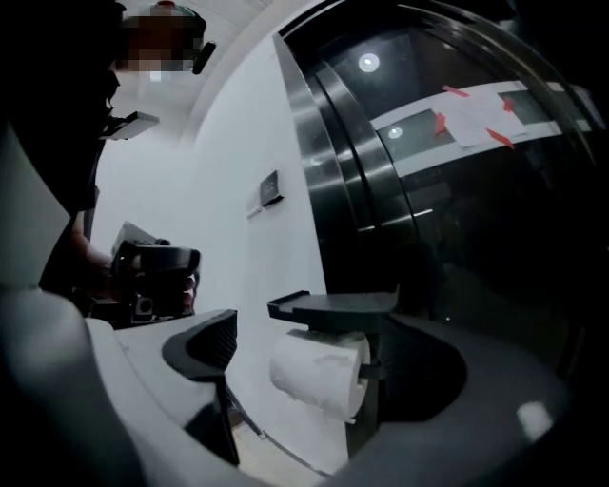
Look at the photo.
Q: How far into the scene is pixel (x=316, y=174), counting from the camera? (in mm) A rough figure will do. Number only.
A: 261
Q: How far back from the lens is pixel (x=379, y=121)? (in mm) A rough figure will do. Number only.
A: 372
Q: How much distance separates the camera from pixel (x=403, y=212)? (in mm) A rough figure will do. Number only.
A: 341
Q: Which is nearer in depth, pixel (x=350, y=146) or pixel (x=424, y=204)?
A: pixel (x=424, y=204)
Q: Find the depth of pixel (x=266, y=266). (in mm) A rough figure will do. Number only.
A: 417
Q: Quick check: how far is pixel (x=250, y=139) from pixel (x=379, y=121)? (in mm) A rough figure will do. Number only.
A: 516
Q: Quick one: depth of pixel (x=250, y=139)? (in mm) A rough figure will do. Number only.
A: 526
